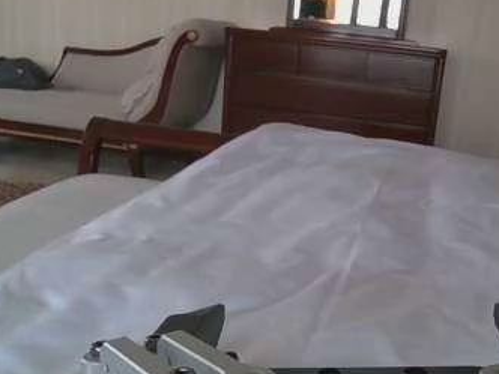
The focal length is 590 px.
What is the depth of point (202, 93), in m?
3.313
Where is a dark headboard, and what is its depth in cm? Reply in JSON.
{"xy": [364, 86], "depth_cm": 304.5}
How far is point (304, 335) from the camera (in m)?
0.558
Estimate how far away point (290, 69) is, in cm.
307.8
